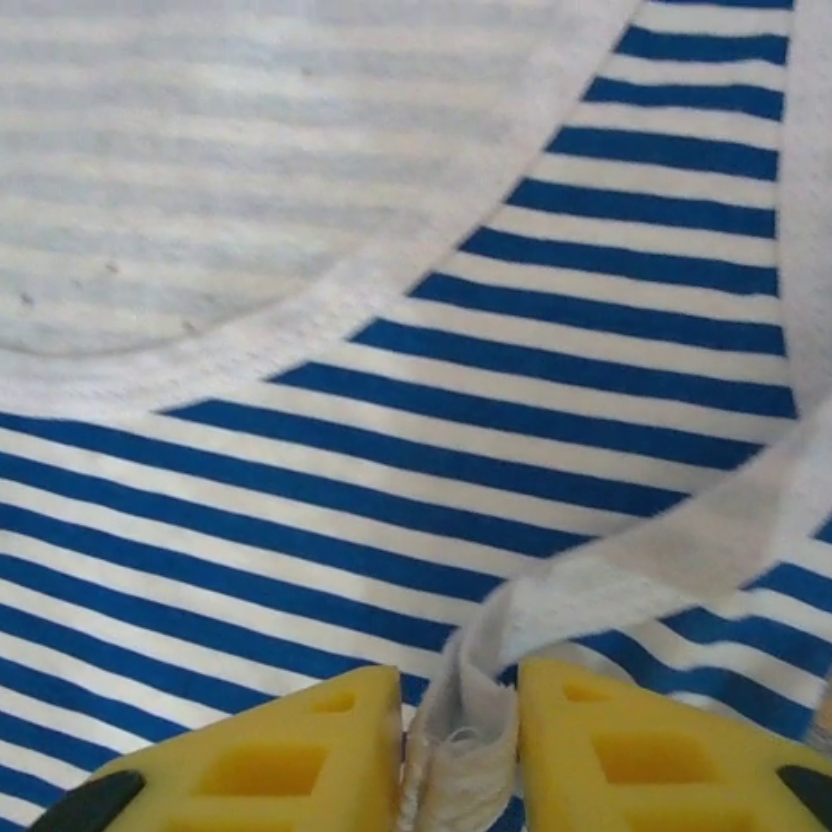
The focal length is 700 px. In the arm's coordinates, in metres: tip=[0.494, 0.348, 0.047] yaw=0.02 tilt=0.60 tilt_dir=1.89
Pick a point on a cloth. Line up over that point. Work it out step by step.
Cloth: pixel (563, 411)
Going straight down, the gripper lands at: (460, 696)
Gap right in the picture: about 0.015 m
Gap up in the picture: about 0.041 m
Picture right, in the arm's axes = (cos(yaw), sin(yaw)) = (cos(0.02), sin(0.02)) = (1.000, 0.020)
Picture up, in the arm's axes = (-sin(yaw), cos(yaw)) = (-0.020, 1.000)
Move = gap right * picture right + gap up * picture up = 0.015 * (1.000, 0.020) + 0.041 * (-0.020, 1.000) = (0.014, 0.041) m
New position = tip + move = (0.494, 0.348) + (0.014, 0.041) = (0.508, 0.389) m
Length of the move = sqrt(0.014^2 + 0.041^2) = 0.043 m
Already lined up (within 0.02 m)? 0.043 >= 0.02, so no
